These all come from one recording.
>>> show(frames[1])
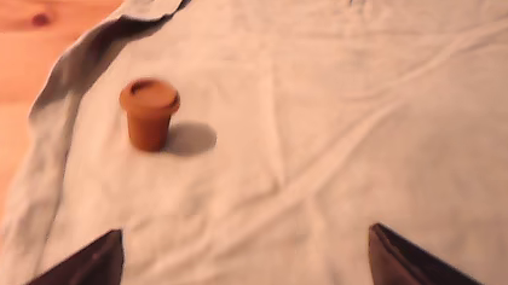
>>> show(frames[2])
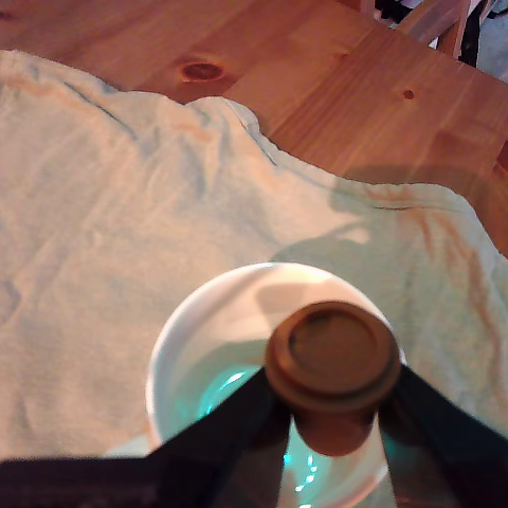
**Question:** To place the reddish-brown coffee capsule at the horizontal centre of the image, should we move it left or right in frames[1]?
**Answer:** Right.

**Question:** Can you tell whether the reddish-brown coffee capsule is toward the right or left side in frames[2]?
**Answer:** Right.

